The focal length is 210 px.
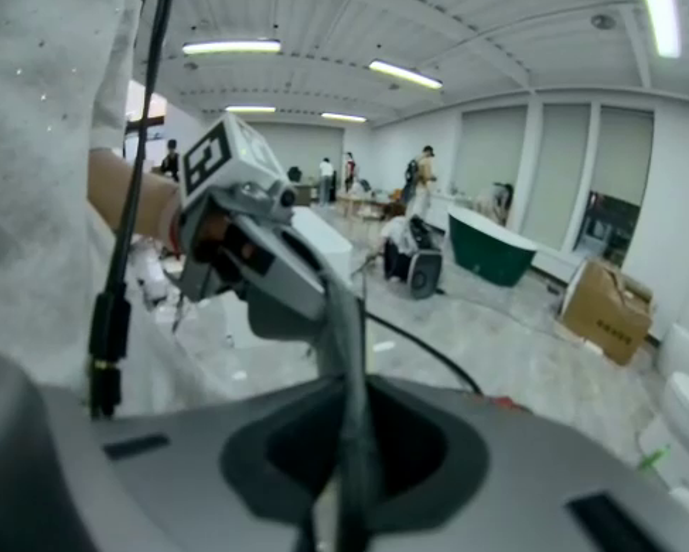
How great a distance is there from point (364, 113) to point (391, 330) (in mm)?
6194

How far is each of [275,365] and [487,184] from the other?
4.275m

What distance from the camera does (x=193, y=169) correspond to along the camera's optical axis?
0.149 metres

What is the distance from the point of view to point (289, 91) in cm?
402.9

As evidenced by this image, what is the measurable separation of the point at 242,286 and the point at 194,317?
1619 millimetres

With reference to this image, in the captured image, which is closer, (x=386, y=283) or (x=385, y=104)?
(x=386, y=283)

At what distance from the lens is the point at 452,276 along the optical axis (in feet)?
7.357

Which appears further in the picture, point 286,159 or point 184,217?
point 286,159

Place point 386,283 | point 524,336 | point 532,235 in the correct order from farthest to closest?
point 532,235 → point 386,283 → point 524,336

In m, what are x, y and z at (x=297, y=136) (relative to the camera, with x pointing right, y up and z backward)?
(-1.502, 4.321, -5.871)

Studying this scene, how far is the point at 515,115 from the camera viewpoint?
236.0 cm

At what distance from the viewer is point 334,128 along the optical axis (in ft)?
20.050

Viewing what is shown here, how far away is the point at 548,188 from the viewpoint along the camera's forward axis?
2239 mm

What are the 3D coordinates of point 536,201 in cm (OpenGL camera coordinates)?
(296.5, 115.7, -246.0)

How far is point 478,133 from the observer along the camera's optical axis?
3148mm

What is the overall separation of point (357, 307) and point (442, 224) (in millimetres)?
4357

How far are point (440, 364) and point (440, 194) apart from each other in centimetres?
360.1

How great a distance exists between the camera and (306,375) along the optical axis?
3.521ft

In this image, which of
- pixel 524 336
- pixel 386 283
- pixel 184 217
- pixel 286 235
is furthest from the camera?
pixel 386 283

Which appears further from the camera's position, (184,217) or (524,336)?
(524,336)

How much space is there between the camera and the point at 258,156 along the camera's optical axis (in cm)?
16.8

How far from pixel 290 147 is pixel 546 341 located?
288.31 inches

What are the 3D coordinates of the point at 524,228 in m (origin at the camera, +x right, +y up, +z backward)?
(2.916, 0.774, -2.754)
